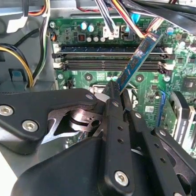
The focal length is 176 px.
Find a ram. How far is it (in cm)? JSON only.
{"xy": [140, 58], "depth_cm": 15.6}
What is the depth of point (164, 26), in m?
0.216
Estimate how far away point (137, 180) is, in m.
0.077
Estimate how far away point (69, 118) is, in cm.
11.4
